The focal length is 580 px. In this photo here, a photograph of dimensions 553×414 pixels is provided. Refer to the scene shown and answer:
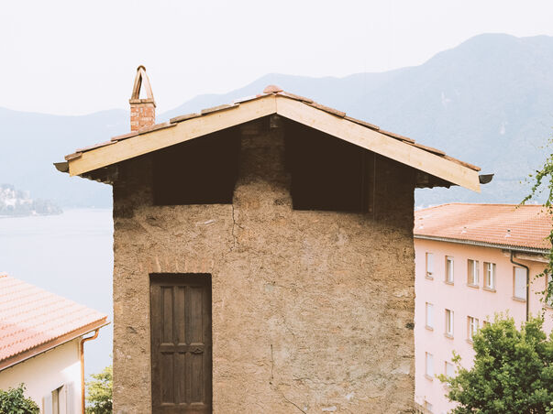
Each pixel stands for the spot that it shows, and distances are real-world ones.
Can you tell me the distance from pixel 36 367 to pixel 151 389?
637 cm

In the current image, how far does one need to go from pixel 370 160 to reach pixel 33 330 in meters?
8.61

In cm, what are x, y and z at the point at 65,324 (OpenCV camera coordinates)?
(-472, 264, 1293)

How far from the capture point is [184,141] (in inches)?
249

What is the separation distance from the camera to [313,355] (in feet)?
21.1

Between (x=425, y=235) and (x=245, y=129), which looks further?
(x=425, y=235)

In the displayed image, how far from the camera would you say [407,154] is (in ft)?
20.0

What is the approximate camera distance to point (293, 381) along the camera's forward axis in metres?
6.39

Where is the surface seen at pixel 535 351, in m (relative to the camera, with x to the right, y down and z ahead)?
(7.19, 4.02, 16.38)

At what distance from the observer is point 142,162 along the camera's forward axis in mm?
6451

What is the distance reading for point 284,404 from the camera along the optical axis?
635 centimetres

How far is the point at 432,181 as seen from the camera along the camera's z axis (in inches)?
262

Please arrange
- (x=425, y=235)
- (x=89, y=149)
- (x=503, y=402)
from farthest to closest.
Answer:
(x=425, y=235), (x=503, y=402), (x=89, y=149)

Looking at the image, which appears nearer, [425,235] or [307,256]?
[307,256]

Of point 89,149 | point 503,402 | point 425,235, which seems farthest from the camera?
point 425,235

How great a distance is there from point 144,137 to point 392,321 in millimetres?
3358

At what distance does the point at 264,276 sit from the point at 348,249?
0.97m

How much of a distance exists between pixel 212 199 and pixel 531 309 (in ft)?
59.2

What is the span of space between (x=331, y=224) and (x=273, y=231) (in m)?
0.65

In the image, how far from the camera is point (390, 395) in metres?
6.44

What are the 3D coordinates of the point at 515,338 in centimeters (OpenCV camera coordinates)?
(666, 366, 1638)

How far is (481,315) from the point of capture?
25.4 meters
